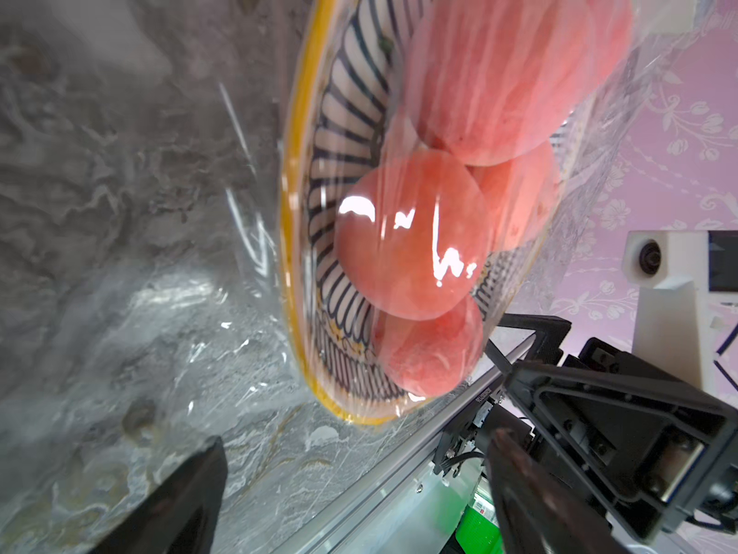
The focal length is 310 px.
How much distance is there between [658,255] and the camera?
18.8 centimetres

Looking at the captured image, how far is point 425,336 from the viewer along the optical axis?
0.355ft

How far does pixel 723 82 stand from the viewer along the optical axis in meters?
0.481

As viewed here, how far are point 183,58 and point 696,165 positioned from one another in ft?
2.372

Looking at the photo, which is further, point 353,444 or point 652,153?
point 652,153

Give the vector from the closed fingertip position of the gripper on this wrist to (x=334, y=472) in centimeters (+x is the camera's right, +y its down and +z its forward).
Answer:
(-1.9, 6.9, 10.5)

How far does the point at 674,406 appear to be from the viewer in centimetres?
13.7

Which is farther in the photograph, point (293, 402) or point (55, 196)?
point (293, 402)

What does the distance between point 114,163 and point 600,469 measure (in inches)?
8.28

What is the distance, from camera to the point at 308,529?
20.9 centimetres

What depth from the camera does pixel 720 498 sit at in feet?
0.560

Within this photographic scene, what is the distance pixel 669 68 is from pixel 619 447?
65.1cm

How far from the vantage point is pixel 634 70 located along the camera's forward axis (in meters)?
0.379

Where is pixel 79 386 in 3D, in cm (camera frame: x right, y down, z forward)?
(-7.4, 2.6, 7.7)

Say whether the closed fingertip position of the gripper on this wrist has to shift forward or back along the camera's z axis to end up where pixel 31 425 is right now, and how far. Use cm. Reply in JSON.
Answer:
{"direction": "back", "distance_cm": 2.3}

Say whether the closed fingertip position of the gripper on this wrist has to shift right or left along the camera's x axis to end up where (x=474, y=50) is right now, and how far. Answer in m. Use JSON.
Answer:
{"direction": "right", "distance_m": 0.030}

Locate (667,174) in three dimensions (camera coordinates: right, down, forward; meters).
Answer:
(0.495, -0.159, 0.531)

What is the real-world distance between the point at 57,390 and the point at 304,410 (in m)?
0.097

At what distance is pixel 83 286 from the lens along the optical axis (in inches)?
2.75

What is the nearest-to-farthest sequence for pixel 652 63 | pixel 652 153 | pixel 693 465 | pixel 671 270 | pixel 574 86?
1. pixel 574 86
2. pixel 693 465
3. pixel 671 270
4. pixel 652 63
5. pixel 652 153

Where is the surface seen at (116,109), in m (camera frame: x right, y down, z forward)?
(-0.053, -0.033, 0.063)

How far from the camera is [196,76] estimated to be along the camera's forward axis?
0.071m

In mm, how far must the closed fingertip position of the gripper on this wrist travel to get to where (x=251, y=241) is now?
69

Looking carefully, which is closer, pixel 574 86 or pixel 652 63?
pixel 574 86

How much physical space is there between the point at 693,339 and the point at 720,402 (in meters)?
0.053

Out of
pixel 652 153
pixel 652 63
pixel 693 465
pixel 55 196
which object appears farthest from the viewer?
pixel 652 153

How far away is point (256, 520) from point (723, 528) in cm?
24.6
